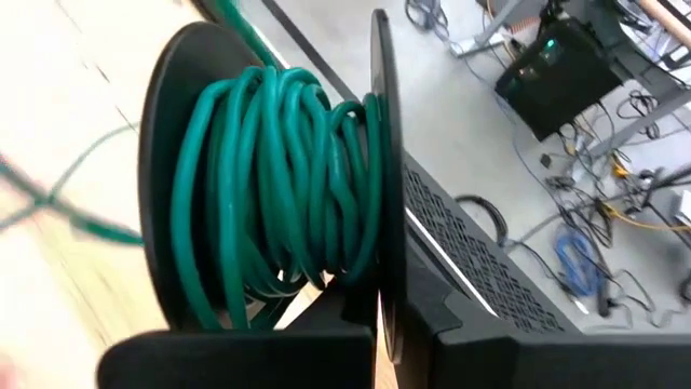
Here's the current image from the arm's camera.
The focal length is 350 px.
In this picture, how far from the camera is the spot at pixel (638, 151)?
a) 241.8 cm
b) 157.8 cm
a
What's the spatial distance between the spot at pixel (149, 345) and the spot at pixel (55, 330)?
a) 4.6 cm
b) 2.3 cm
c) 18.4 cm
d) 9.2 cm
c
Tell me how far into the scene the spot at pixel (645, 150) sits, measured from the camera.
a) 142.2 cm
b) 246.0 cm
b
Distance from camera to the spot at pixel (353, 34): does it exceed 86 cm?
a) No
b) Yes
b
